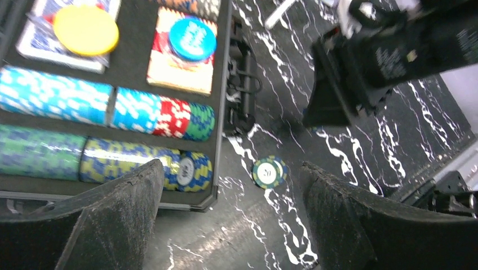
Is the blue disc at (193, 42) more than 10 centimetres wide, edge to edge?
Answer: No.
Find the depth of the green chip at (266, 170). In cm, please.
Answer: 32.0 centimetres.
what is distance of the yellow disc at (85, 27) to the camera
In cm, please.
Answer: 21.6 centimetres.
Report the point-to-point distance between the yellow disc at (85, 27) and the green chip at (266, 170). In cm, please.
Answer: 24.8 centimetres.
